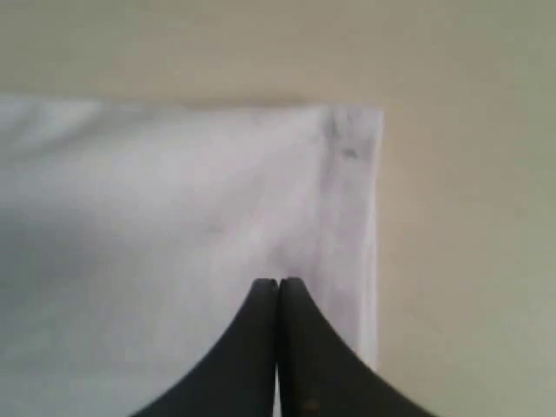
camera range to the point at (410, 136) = 18.6 cm
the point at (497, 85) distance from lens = 19.2 cm
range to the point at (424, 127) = 18.7 cm
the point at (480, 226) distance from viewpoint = 18.0 cm
